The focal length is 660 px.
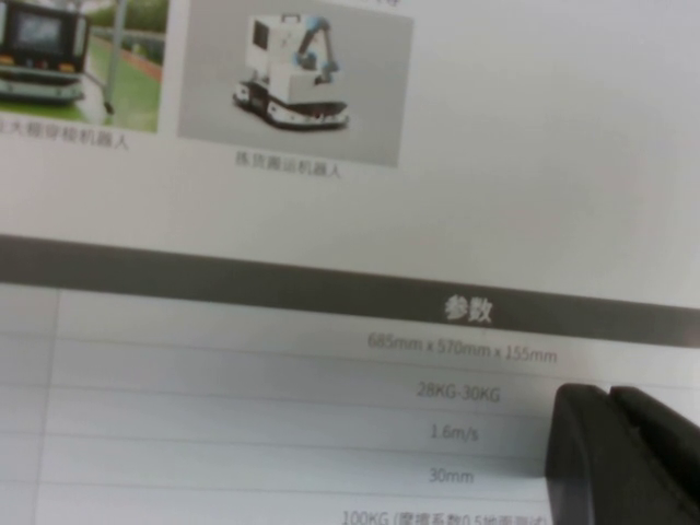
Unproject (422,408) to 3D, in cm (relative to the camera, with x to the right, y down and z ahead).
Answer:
(1.3, 2.4, 11.6)

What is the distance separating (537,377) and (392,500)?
34mm

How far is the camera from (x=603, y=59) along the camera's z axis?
0.400ft

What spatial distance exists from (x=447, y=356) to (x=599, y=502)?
41 millimetres

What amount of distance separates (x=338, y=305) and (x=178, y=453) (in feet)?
0.12

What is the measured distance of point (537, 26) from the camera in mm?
120

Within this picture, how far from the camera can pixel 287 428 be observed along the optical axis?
112 millimetres

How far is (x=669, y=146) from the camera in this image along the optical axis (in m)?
0.12

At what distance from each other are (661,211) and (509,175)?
0.03 m

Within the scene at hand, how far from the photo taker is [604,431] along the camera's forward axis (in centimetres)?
9.4

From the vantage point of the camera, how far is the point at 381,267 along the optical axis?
0.377 feet

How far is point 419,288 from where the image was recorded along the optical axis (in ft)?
0.38

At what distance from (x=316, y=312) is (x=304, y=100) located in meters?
0.04

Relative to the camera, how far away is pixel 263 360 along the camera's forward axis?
4.41 inches

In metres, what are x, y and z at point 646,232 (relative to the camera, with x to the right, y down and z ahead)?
(0.055, -0.007, 0.122)

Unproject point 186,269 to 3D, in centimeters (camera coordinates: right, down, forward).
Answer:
(-2.7, 0.0, 11.1)

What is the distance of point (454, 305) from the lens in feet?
0.38

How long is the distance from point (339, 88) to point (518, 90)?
32 millimetres
